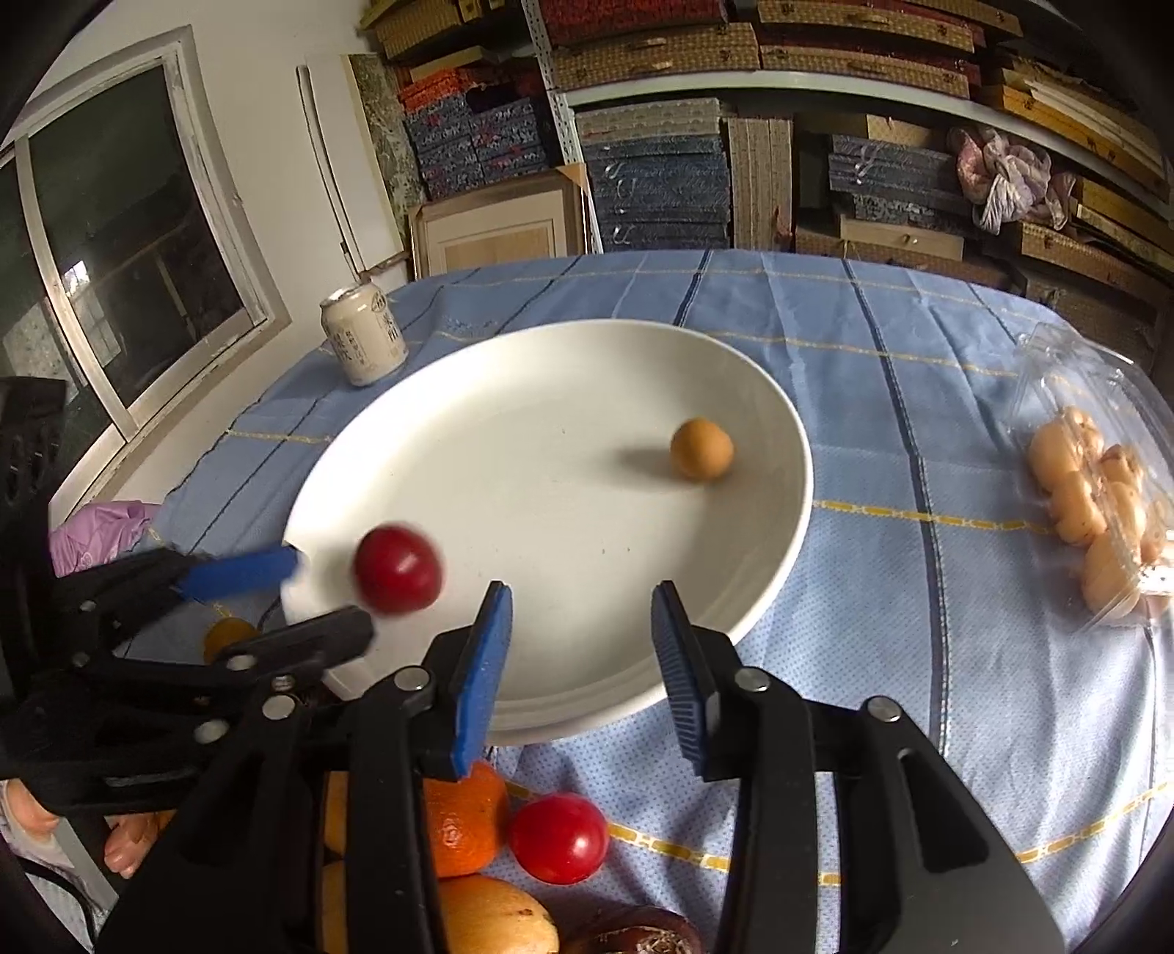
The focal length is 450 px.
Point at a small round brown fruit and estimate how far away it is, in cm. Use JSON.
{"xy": [703, 448], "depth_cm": 19.4}
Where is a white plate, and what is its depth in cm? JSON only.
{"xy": [523, 448], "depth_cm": 25.3}
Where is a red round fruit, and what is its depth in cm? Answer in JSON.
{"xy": [560, 836], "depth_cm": 9.7}
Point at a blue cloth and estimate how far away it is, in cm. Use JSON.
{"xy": [923, 591], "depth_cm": 14.5}
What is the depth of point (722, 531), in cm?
17.8
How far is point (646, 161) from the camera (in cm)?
98.4
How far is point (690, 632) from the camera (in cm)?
9.5
